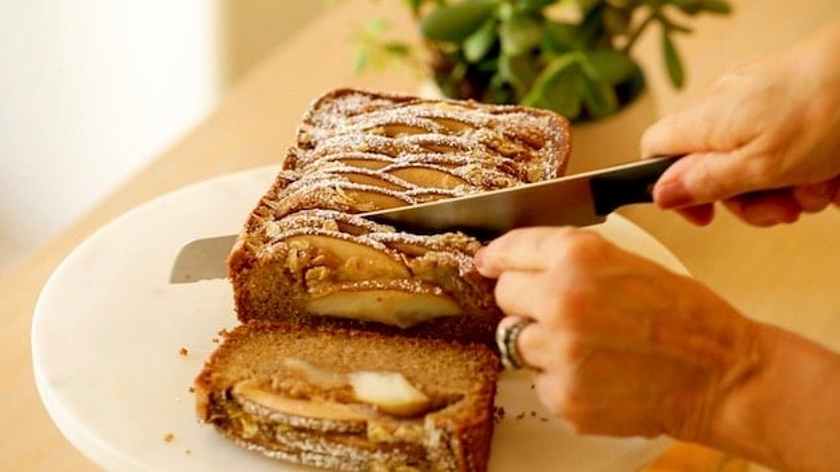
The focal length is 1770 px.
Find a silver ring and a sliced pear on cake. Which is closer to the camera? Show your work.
Silver ring: at (510, 342), depth ≈ 68.3 cm
Sliced pear on cake: at (384, 304), depth ≈ 75.4 cm
Depths: 68.3 < 75.4
Answer: silver ring
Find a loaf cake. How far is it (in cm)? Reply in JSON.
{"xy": [376, 175], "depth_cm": 79.1}
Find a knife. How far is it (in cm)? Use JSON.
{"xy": [479, 213], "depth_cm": 76.4}
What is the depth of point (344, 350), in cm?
74.6
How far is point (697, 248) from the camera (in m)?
0.95
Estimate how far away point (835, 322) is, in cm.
88.6
